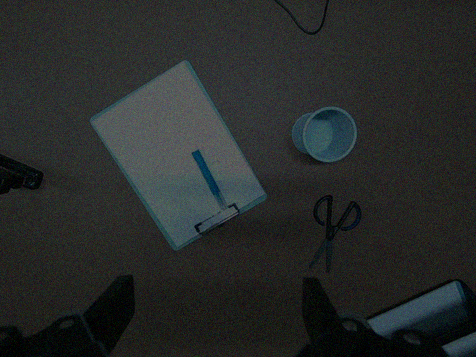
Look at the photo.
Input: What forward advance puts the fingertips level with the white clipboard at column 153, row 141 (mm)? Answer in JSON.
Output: {"value_mm": 407}
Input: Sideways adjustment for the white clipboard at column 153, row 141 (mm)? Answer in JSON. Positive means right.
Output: {"right_mm": -152}
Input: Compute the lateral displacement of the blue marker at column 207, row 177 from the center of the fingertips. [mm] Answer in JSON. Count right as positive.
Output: {"right_mm": -47}
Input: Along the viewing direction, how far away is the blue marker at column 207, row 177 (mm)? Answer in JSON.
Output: {"value_mm": 554}
